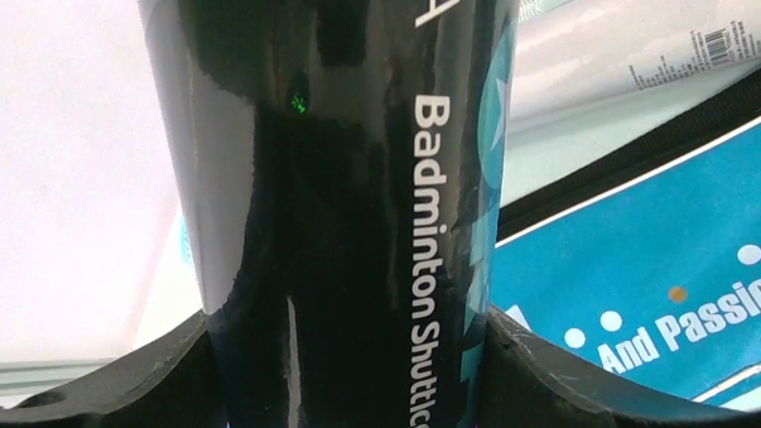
The tube seen at (678, 19) is positioned to the gripper's right.
In the gripper's forward direction, the gap from the tips to the tube seen at (678, 19) measures 162mm.
